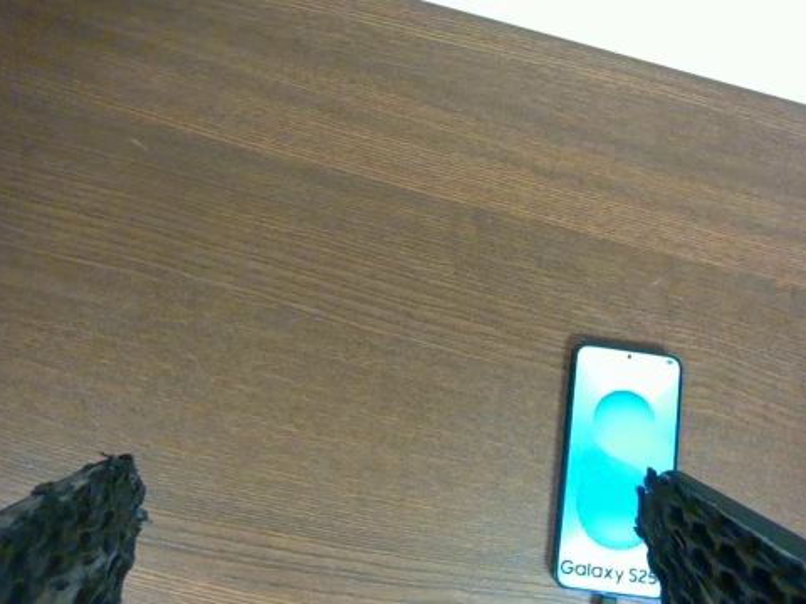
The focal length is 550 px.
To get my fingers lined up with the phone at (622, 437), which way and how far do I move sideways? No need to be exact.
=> 15 centimeters right
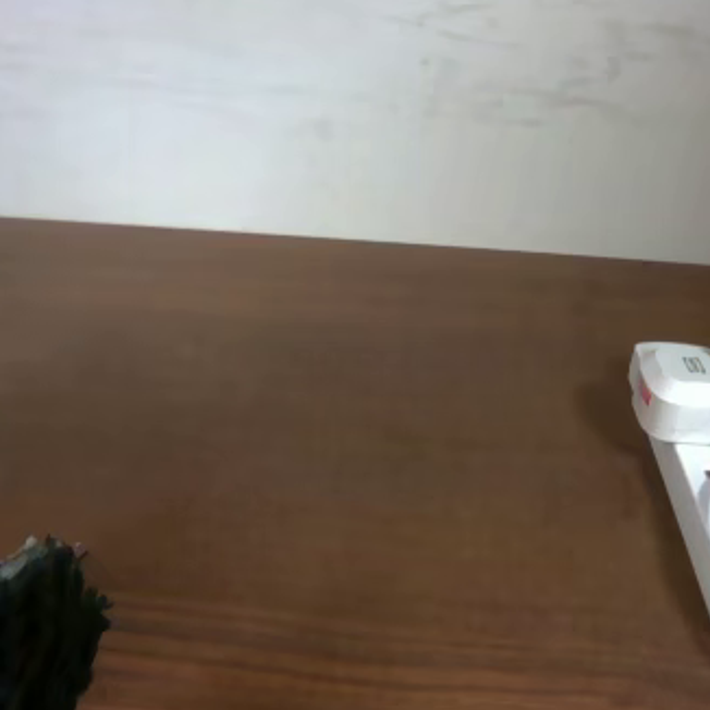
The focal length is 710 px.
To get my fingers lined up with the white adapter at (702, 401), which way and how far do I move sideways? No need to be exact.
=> 13 centimeters right
